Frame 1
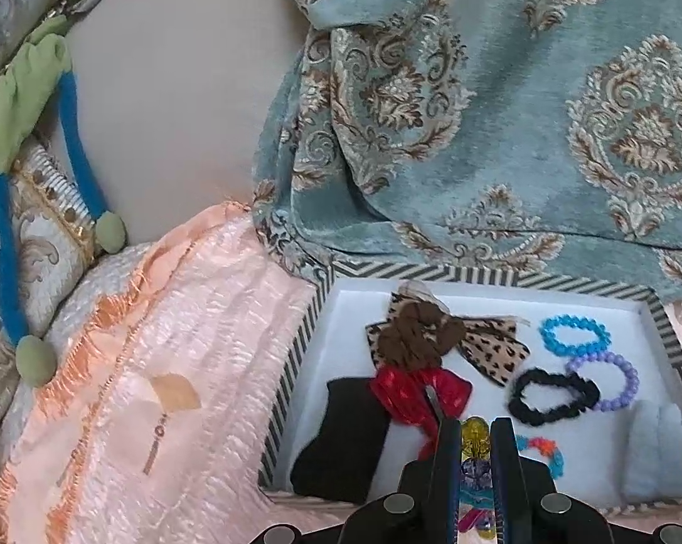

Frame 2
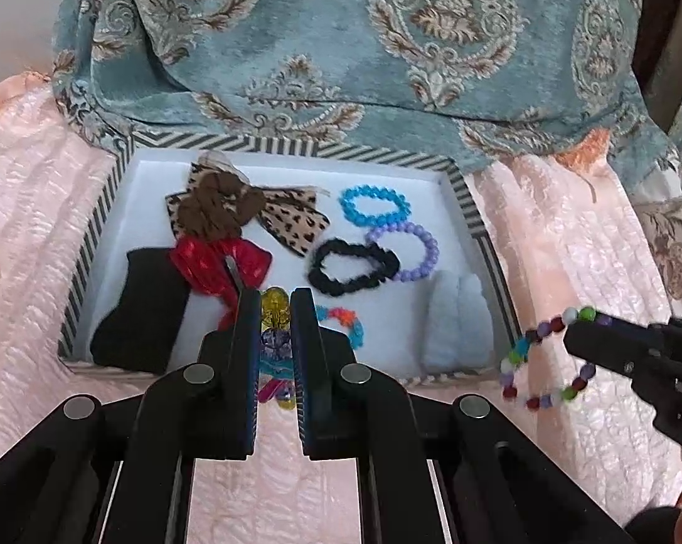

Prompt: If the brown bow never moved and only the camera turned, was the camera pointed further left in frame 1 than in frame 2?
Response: Yes.

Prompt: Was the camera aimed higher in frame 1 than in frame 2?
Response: Yes.

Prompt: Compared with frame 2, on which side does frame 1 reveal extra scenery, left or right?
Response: Left.

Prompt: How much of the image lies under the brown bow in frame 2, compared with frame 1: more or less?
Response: More.

